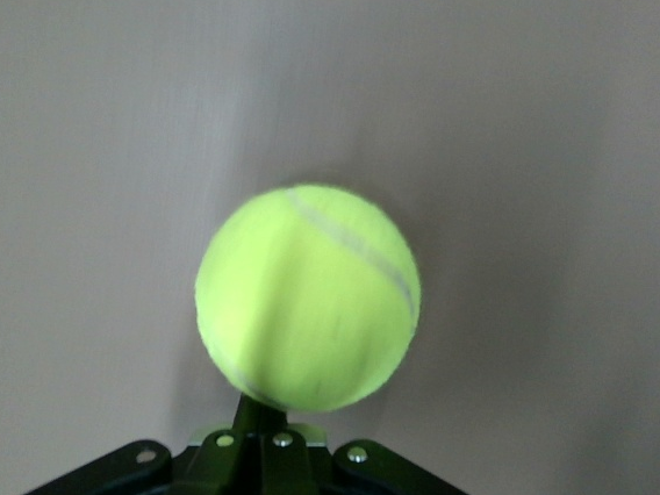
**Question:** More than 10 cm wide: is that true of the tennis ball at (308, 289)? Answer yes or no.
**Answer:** no

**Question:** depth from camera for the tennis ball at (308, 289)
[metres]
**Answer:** 0.129 m

